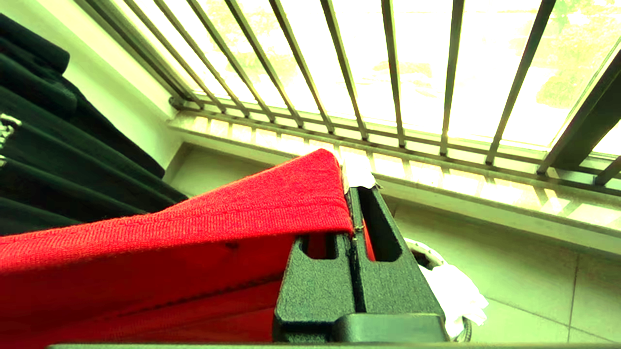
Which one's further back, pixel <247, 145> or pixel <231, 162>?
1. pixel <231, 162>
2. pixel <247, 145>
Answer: 1. pixel <231, 162>
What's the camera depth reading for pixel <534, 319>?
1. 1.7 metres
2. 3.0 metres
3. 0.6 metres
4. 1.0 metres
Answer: 4. 1.0 metres
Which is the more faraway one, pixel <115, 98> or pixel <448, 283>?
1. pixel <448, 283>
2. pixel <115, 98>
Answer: 2. pixel <115, 98>
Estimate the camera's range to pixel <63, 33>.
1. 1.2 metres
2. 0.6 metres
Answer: 1. 1.2 metres
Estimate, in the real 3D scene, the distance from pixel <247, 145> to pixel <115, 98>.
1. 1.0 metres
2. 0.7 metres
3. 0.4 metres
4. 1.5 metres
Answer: 2. 0.7 metres
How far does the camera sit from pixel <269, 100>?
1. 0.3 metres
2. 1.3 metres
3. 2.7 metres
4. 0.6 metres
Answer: 2. 1.3 metres
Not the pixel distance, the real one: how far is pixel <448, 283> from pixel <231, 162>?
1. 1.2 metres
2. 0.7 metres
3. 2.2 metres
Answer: 1. 1.2 metres
